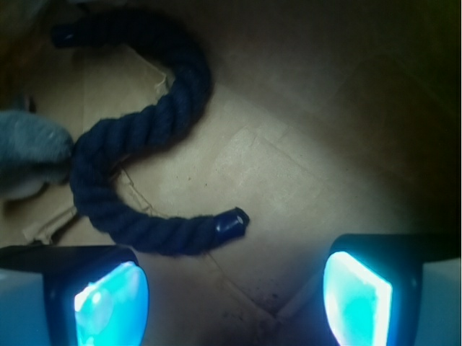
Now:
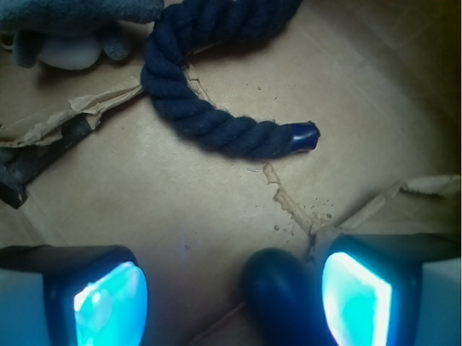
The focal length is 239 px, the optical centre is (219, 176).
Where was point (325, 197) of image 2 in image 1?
[268, 277]
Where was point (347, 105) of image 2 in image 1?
[277, 178]
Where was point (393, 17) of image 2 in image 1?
[305, 79]
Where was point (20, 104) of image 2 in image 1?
out of view
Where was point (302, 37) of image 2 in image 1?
[221, 117]
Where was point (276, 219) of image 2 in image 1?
[223, 306]
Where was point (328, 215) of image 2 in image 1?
[274, 296]
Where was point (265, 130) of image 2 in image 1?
[188, 231]
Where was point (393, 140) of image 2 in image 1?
[332, 206]
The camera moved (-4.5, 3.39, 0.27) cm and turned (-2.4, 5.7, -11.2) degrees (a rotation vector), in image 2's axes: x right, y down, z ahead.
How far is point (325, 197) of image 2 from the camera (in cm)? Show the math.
Match in image 1: (268, 277)
Lens distortion: small
With the camera's turn undone = (268, 277) rotated by (2.4, -5.7, 11.2) degrees = (224, 269)
Parallax in x = 224 − 325 = -101 px
Pixels from centre = 224 − 219 = 5 px
Depth = (focal length × move right − pixels from centre × move ahead) / parallax = (239 × (-4.5) − 5 × 0.27) / (-101) = (-1075.5 − 1.35) / (-101) = -1076.85 / (-101) = 10.7 cm
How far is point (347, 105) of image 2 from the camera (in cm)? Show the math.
Match in image 1: (277, 178)
Lens distortion: small
With the camera's turn undone = (277, 178) rotated by (2.4, -5.7, 11.2) degrees = (252, 177)
Parallax in x = 252 − 347 = -95 px
Pixels from centre = 252 − 219 = 33 px
Depth = (focal length × move right − pixels from centre × move ahead) / parallax = (239 × (-4.5) − 33 × 0.27) / (-95) = (-1075.5 − 8.91) / (-95) = -1084.41 / (-95) = 11.4 cm
